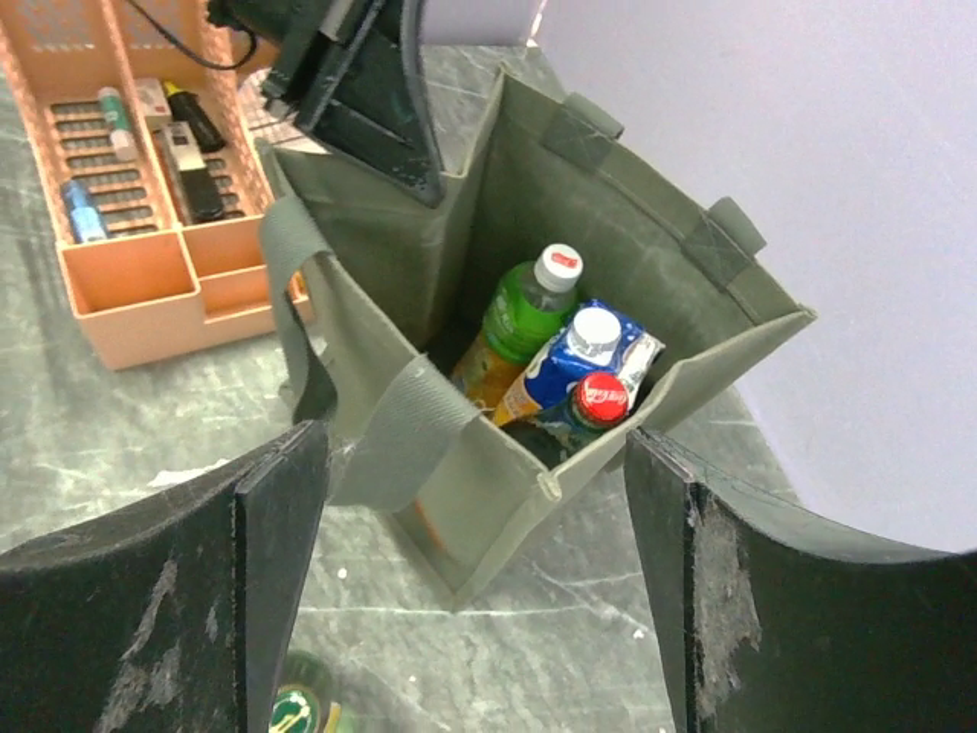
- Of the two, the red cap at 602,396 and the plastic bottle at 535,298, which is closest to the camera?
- The closer one is the red cap.
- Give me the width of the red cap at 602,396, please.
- The red cap at 602,396: about 2.6 cm.
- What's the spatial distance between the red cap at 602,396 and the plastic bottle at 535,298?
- Close to 15.0 cm.
